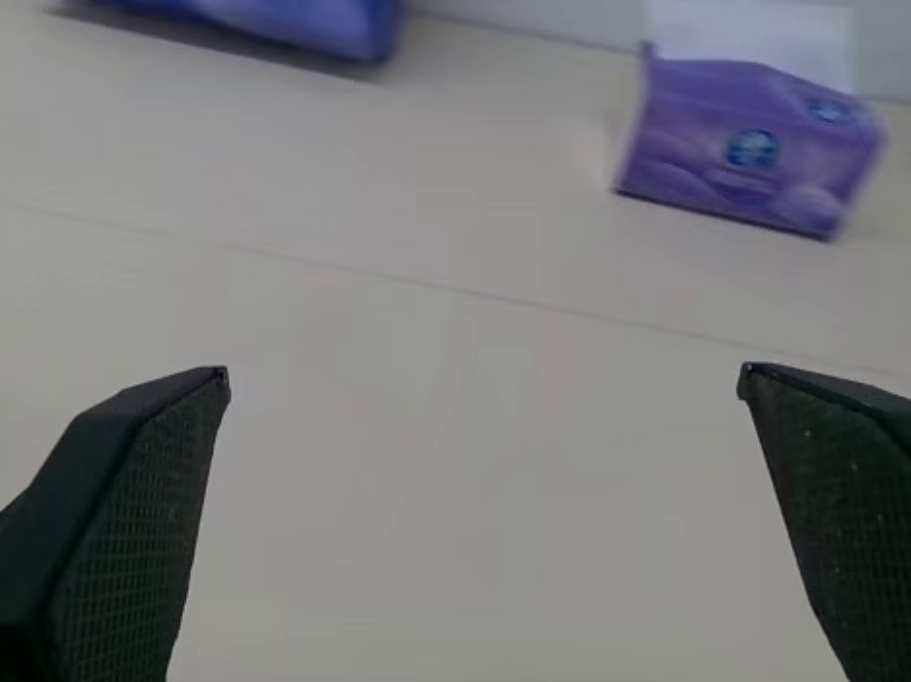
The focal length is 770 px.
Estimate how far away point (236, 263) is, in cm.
29.7
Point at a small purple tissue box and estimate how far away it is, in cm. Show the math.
Position in the image: (750, 142)
Edge pixels: (641, 117), (870, 169)
Size in the image = √((870 − 641)² + (169 − 117)²) = 235 px
Actual size ≈ 12.2 cm
Distance = focal length × actual size / size in the image = 770 × 12.2 / 235 = 40.0 cm
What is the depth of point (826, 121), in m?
0.396
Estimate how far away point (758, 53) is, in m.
0.425
